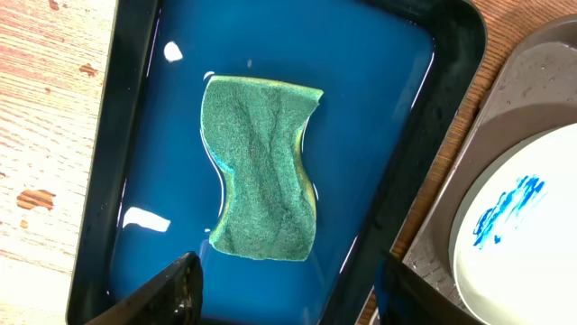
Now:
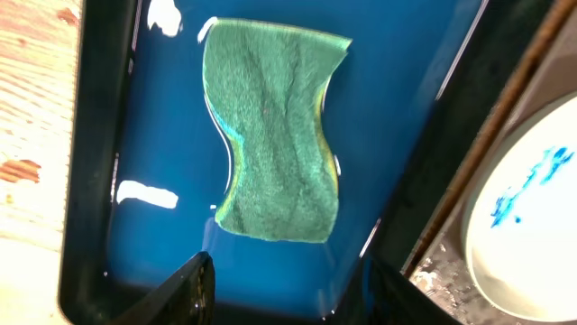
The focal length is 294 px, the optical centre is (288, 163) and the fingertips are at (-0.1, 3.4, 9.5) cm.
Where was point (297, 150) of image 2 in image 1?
[280, 181]
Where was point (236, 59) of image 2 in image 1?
[228, 108]
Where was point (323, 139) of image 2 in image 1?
[302, 171]
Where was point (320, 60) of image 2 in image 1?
[297, 108]
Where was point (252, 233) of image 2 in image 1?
[242, 253]
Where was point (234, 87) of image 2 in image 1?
[227, 130]
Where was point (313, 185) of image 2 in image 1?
[294, 211]
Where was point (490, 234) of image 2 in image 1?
[475, 252]
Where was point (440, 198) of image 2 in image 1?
[403, 220]
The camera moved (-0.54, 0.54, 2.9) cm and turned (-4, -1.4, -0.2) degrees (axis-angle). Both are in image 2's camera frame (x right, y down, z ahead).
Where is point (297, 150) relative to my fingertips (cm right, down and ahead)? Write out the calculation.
Same point in image 1: (280, 181)
Lens distortion: small, but the point shifts too little to triangulate reliably
Depth ≈ 15.4 cm
Right of the camera = (x - centre x) · depth / focal length = (297 - 288) · 15.4 / 294 = 0.5 cm
Down from the camera = (y - centre y) · depth / focal length = (150 - 163) · 15.4 / 294 = -0.7 cm
From the fingertips = (right, down, depth) - fingertips = (0.5, -0.7, 15.4) - (-0.1, 3.4, 9.5) = (0.6, -4.1, 5.9) cm
Between the fingers? no
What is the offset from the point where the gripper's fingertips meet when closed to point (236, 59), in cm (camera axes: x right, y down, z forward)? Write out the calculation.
Same point in image 1: (228, 108)
Lens distortion: small
Corrected for the turn = (228, 108) rotated by (4, 1.4, 0.2) degrees = (235, 87)
Shift in y = 87 - 59 = 28 px
Pixels from centre = 87 - 163 = -76 px
Depth = (focal length · move down - pixels from centre · move ahead) / shift = (294 · 0.54 - (-76) · 2.9) / 28 = (158.76 - (-220.4)) / 28 = 379.16 / 28 = 13.5 cm
Right of the camera = (x - centre x) · depth / focal length = (236 - 288) · 13.5 / 294 = -2.4 cm
Down from the camera = (y - centre y) · depth / focal length = (59 - 163) · 13.5 / 294 = -4.8 cm
From the fingertips = (right, down, depth) - fingertips = (-2.4, -4.8, 13.5) - (-0.1, 3.4, 9.5) = (-2.3, -8.2, 4.0) cm
Between the fingers? no
